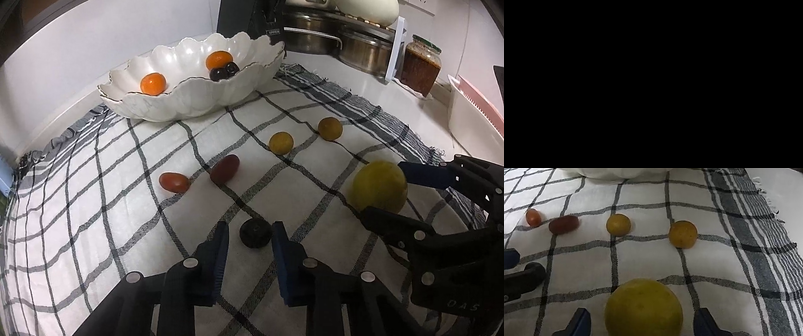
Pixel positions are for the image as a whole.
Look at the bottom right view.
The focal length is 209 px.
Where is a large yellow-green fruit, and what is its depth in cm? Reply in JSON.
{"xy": [643, 316], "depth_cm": 10.4}
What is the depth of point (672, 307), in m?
0.110
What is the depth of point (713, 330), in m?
0.091
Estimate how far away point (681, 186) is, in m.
0.259
